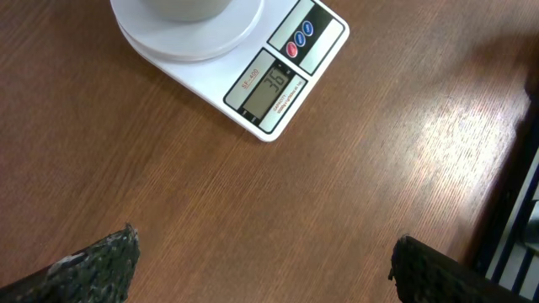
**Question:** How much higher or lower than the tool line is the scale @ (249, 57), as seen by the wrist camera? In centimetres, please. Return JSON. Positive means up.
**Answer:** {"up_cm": 3.8}

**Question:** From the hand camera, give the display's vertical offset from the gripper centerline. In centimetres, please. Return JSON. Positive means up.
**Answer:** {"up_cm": 1.3}

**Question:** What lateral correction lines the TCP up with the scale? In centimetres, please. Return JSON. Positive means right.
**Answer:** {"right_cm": -1.9}

